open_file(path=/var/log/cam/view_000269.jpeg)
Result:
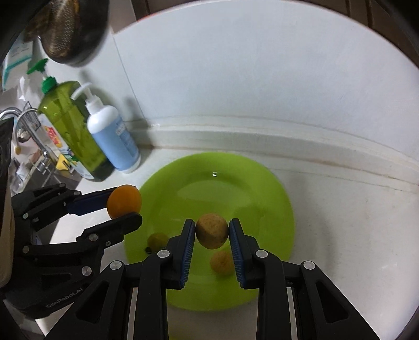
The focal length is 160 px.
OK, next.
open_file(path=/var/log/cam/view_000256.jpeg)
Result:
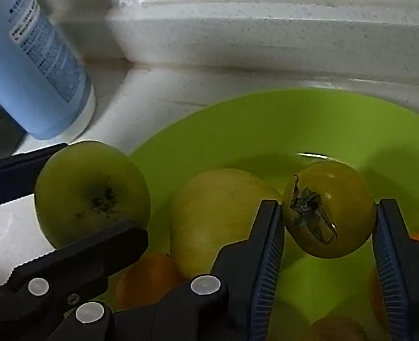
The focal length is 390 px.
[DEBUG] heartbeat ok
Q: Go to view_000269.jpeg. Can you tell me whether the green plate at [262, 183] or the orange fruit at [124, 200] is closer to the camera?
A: the orange fruit
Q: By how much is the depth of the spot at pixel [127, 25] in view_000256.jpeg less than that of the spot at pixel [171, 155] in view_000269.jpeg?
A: 2.0 inches
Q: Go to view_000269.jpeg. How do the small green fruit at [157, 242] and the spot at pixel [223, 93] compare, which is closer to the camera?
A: the small green fruit at [157, 242]
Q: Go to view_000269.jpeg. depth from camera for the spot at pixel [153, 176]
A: 9.6 inches
